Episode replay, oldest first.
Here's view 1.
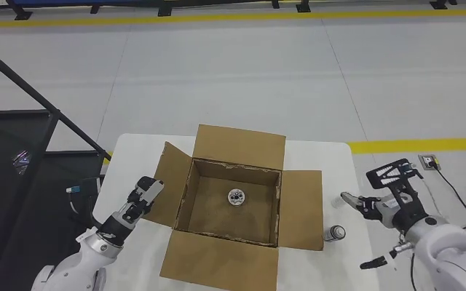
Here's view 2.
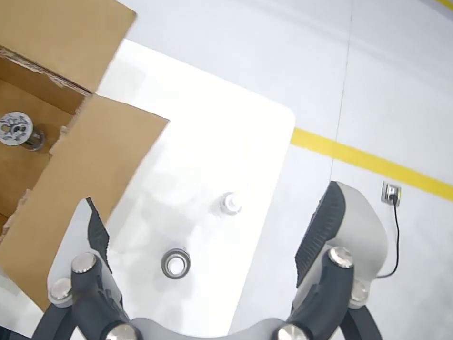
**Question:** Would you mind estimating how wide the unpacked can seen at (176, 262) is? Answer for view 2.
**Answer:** 0.051 m.

